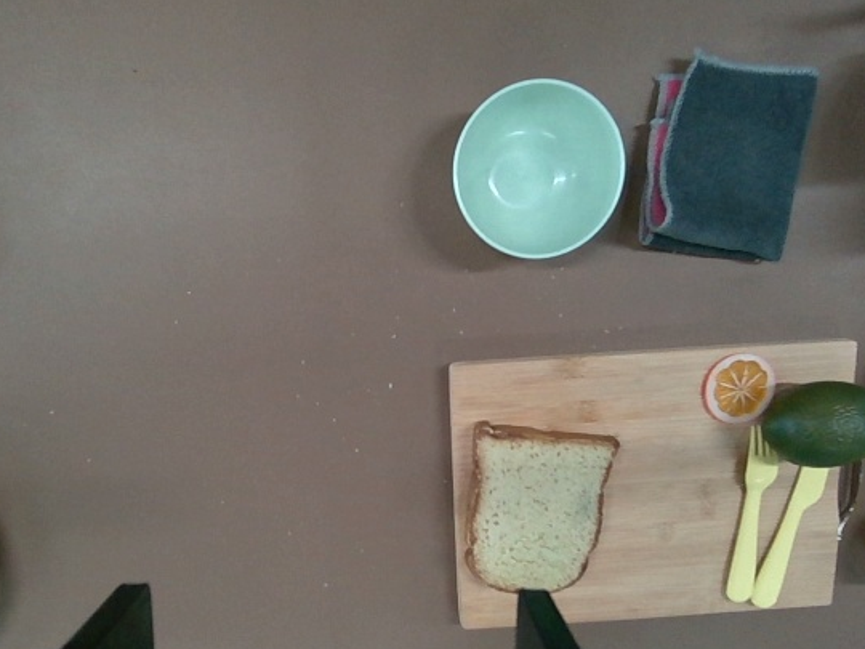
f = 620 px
Input: Tell me the along-axis distance from the gripper's tips to the green bowl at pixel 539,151. I need it in cm. Answer in a sentence.
Output: The along-axis distance from the fingertips to the green bowl works out to 32.0 cm.
Input: Compute the up-down displacement of the green bowl from the gripper's pointing axis in the gripper frame. I need it in cm. Answer in a sentence.
Output: In the gripper's frame, the green bowl sits relative to its pointing line, up or down, at 19.3 cm up.
Input: Give me the side offset to the green bowl, measured from the fingertips. I need it in cm. Answer in a sentence.
Output: The lateral move that lines the hand up with the green bowl is 13.2 cm to the right.
Input: Would you say the wooden cutting board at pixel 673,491 is left or right of the gripper? Answer in a sentence.
Output: For alignment with the wooden cutting board, the direction of travel is right.
Input: Estimate how far the bread at pixel 539,479 sits to the left or right of the gripper tips. I need it in cm. Answer in a sentence.
Output: Centering the tool tip on the bread at pixel 539,479 calls for a sideways translation of 14.2 cm to the right.
Input: how far ahead along the gripper direction is the wooden cutting board
I need it in cm. Answer in a sentence.
Output: The along-axis distance from the fingertips to the wooden cutting board works out to 34.8 cm.
Input: How far away does the bread at pixel 539,479 sit from the point where this was shot (cm)? Answer in a sentence.
Output: The camera is separated from the bread at pixel 539,479 by 49.9 cm.
